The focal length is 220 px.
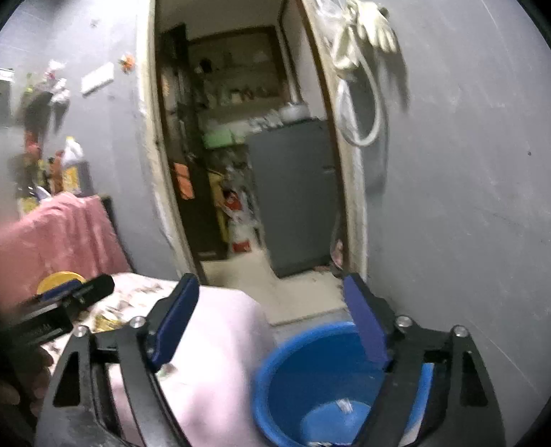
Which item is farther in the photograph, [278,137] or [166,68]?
[166,68]

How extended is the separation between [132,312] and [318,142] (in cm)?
110.5

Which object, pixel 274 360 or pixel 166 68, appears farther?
pixel 166 68

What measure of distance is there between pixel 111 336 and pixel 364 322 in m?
0.113

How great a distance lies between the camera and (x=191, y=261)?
33.20 inches

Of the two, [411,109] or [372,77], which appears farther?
[372,77]

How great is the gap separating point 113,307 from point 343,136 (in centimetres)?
77.1

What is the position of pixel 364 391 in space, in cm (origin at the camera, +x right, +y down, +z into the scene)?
(20.9, 38.9, 36.7)

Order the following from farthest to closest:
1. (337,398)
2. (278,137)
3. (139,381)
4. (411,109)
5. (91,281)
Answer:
(278,137), (411,109), (337,398), (91,281), (139,381)

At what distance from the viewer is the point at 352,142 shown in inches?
25.21

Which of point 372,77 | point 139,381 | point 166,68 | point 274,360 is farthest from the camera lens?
point 166,68

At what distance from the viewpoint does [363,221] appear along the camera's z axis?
0.830 meters

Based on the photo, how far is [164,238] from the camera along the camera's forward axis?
764 mm

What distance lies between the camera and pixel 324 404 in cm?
40.4

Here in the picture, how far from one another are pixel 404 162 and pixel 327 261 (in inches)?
32.34

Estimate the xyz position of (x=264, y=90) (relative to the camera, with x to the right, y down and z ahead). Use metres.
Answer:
(-0.097, -1.233, 1.763)

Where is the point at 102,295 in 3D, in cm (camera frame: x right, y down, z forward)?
(-13.3, 5.7, 12.4)

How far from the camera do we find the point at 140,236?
0.742m

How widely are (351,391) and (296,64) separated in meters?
2.018

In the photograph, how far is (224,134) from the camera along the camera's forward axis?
173.8 centimetres

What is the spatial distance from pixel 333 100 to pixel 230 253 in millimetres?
1381

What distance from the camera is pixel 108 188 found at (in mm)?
667

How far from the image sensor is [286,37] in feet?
4.669
